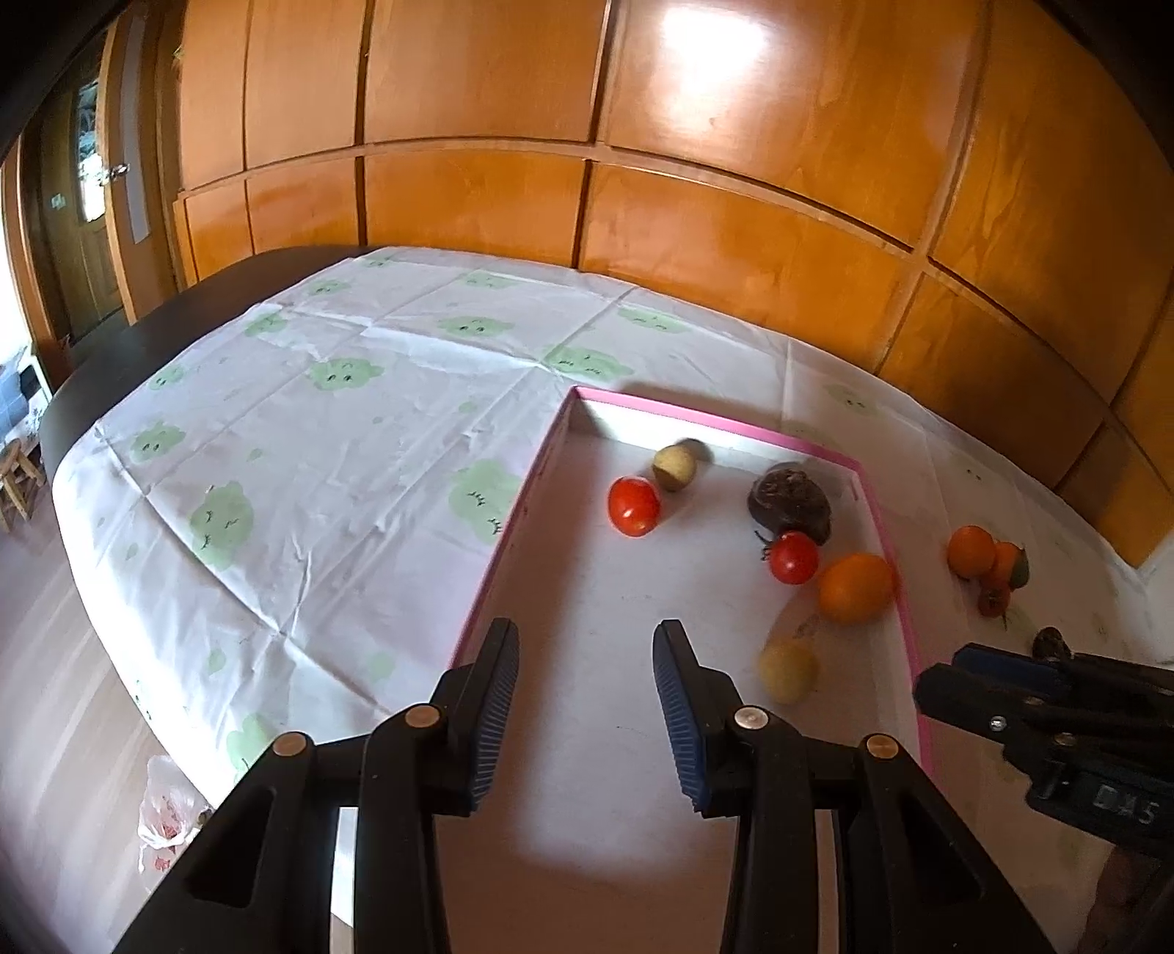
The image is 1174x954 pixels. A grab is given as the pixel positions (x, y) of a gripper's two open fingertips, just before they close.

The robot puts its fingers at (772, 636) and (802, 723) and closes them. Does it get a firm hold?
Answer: Yes

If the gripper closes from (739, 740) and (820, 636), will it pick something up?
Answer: Yes

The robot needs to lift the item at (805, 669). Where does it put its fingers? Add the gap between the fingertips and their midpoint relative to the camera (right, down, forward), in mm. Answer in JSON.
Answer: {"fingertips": [[744, 637], [812, 722]], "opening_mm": 49, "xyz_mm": [82, 71, 167]}

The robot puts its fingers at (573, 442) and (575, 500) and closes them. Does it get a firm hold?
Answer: No

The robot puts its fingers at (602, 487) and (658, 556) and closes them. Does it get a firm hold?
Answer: Yes

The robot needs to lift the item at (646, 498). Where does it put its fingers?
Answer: [[583, 505], [677, 532]]

